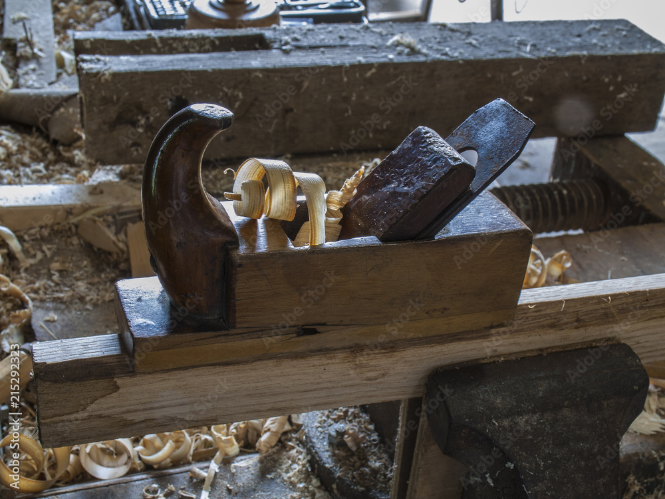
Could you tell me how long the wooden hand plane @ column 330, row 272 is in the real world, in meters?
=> It's 0.223 meters long.
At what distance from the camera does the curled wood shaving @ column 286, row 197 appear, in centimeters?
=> Maybe 56.4 centimeters.
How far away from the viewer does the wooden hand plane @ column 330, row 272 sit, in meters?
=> Looks like 0.550 meters.
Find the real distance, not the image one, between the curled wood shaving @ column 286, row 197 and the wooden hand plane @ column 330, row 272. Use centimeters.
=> Estimated: 5.3 centimeters.
